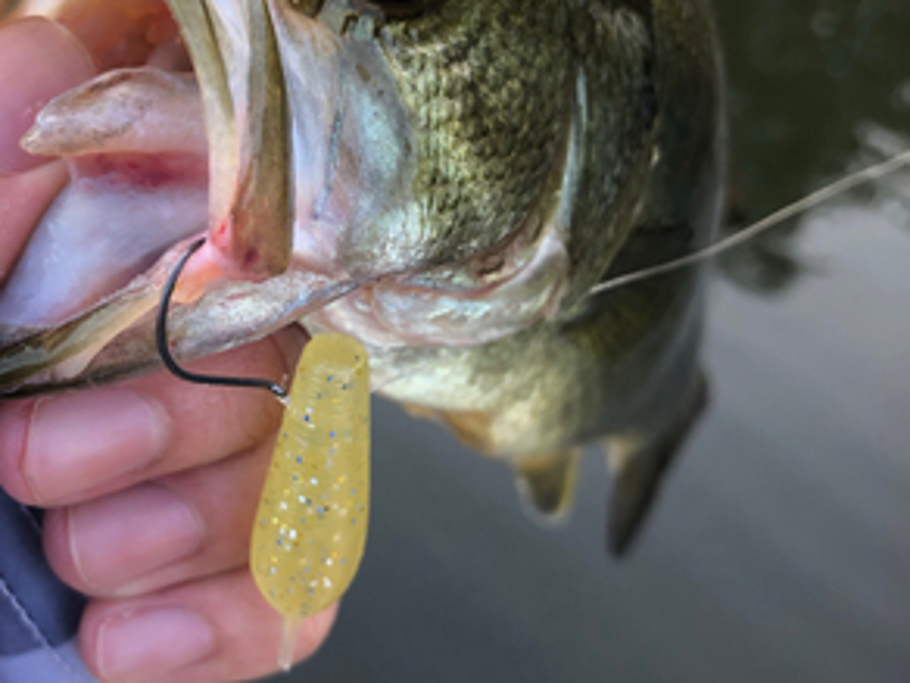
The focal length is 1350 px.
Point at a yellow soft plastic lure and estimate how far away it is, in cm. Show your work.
Position in the image: (306, 472)
Opposite edges: (201, 241), (291, 665)
Span in pixels = sqrt((291 - 201)**2 + (665 - 241)**2) = 433 px
Real span ~ 7.0 cm
Depth = focal length * real span / span in pixels = 1350 * 7.0 / 433 = 21.8 cm
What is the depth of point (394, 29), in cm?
21.0
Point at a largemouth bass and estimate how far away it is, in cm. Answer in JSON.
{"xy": [359, 110], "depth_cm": 20.3}
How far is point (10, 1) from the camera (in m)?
0.206
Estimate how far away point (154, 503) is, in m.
0.256
